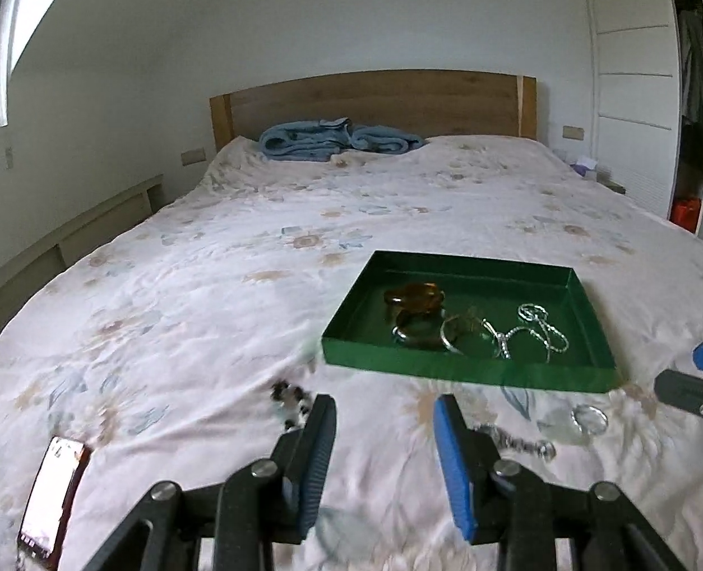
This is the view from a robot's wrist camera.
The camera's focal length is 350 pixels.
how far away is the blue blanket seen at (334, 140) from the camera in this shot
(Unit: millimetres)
1455 mm
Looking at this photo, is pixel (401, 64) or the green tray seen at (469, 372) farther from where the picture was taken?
pixel (401, 64)
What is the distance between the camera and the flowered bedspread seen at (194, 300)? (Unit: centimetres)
50.6 cm
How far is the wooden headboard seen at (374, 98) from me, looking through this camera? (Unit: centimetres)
163.9 cm
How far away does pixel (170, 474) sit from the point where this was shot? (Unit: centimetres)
23.7 cm
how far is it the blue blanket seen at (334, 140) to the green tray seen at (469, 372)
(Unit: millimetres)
1382 mm
